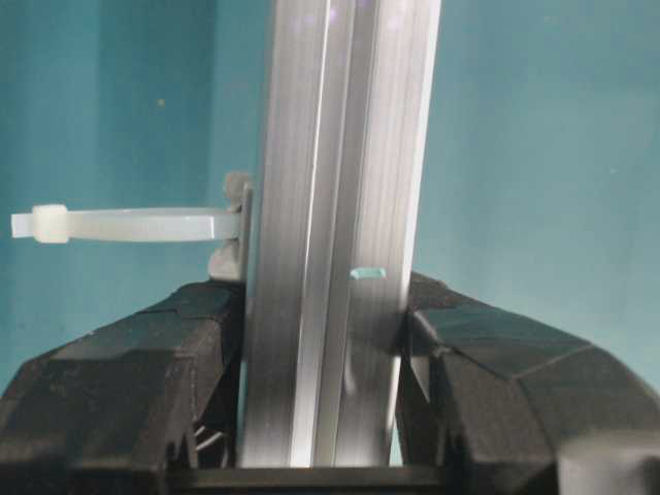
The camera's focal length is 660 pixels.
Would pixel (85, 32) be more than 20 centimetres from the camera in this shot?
Yes.

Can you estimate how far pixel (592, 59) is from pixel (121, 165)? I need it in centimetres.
23.0 centimetres.

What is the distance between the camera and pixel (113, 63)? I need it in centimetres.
31.3 centimetres.

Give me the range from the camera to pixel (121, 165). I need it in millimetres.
321 millimetres.

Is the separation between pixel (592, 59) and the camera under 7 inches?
No.

